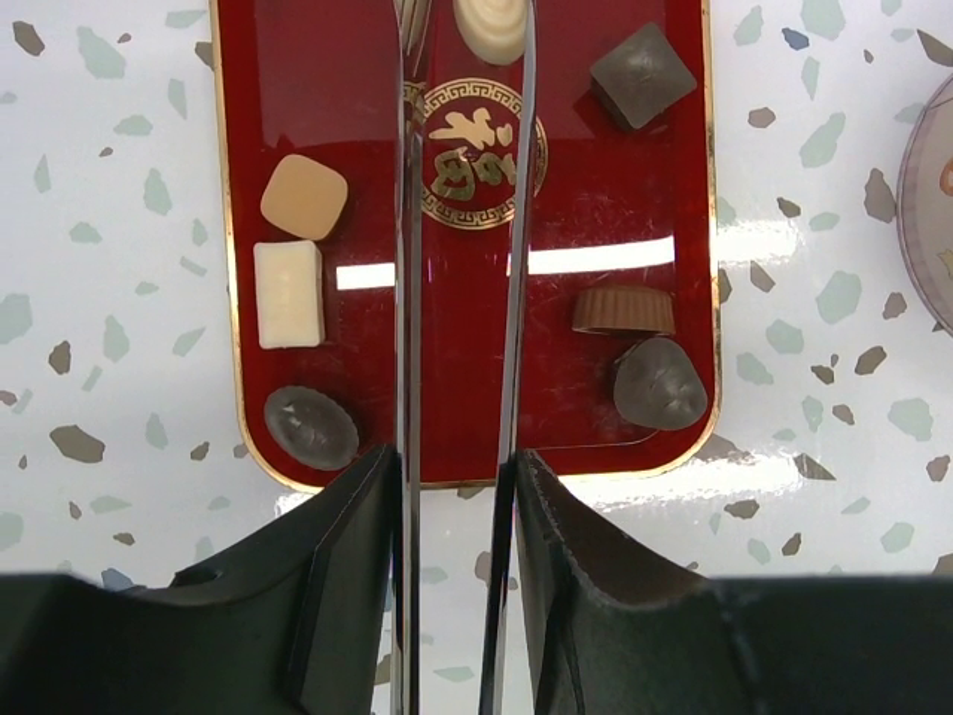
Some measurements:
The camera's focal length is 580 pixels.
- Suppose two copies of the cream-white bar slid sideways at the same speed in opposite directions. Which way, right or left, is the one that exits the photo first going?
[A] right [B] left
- B
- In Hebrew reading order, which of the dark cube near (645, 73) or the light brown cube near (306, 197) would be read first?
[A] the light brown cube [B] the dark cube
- B
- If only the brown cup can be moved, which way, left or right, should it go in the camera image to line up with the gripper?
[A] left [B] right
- A
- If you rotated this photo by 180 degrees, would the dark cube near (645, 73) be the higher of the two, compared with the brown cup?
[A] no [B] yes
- A
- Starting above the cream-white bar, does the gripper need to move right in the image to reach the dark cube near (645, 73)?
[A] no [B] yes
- B
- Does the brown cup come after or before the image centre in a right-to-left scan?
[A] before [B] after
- A
